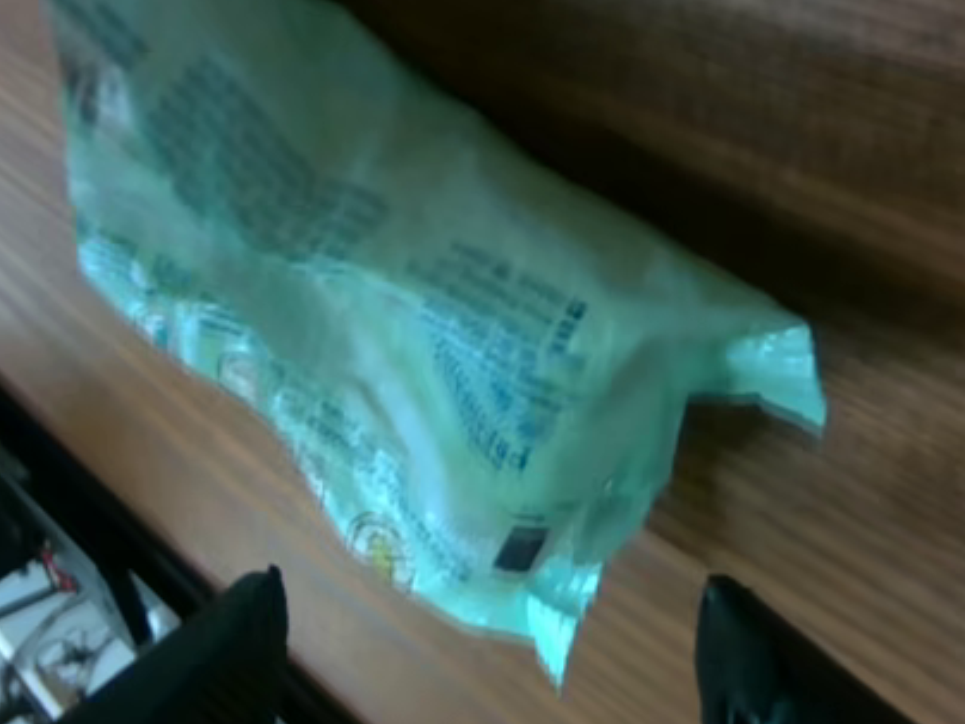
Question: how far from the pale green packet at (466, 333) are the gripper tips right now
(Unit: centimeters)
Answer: 3.6

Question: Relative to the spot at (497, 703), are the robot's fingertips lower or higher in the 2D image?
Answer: higher

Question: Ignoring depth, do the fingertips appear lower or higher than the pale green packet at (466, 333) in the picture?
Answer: lower

